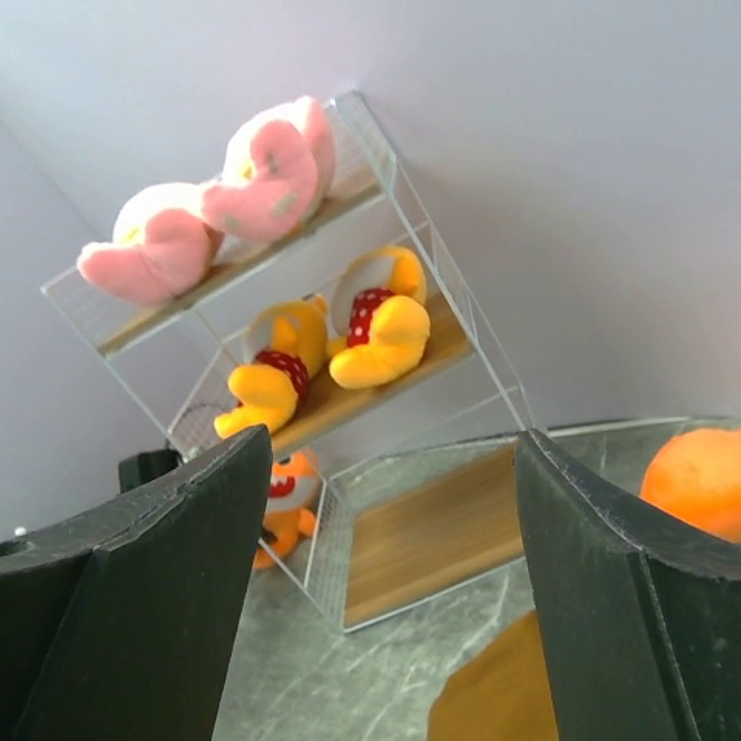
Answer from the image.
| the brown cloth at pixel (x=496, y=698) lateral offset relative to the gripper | Right 7.1 cm |
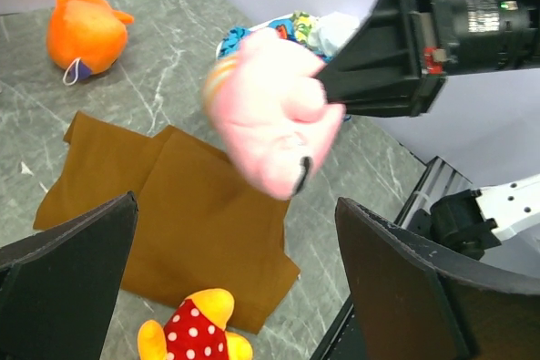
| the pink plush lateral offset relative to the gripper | Right 1.8 cm |
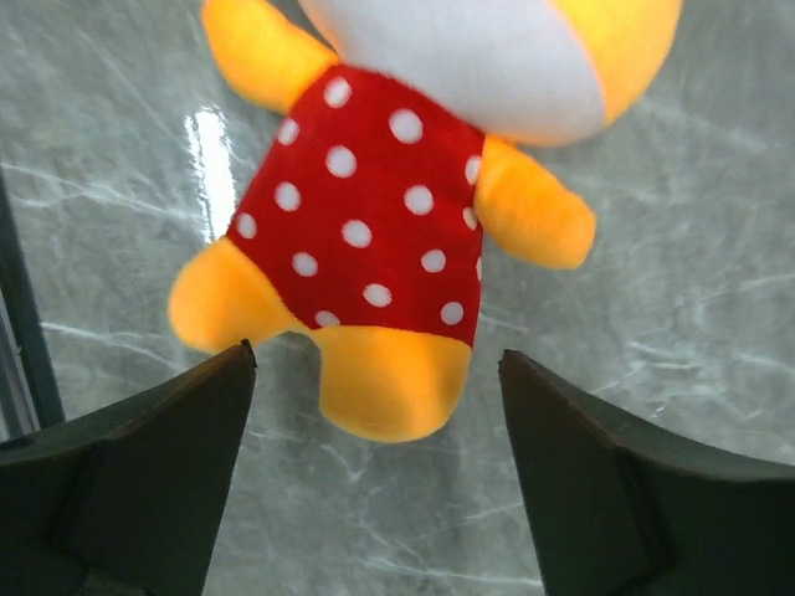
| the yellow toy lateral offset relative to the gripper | Left 0.7 cm |
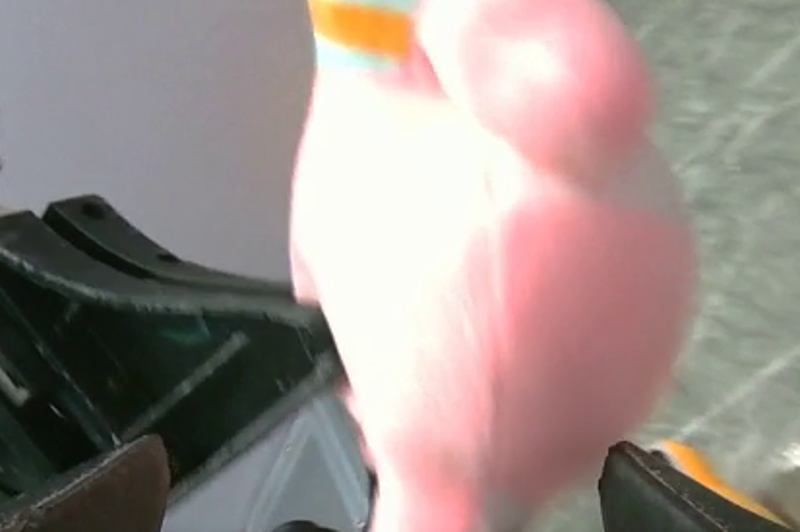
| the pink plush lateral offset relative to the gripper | Right 2.0 cm |
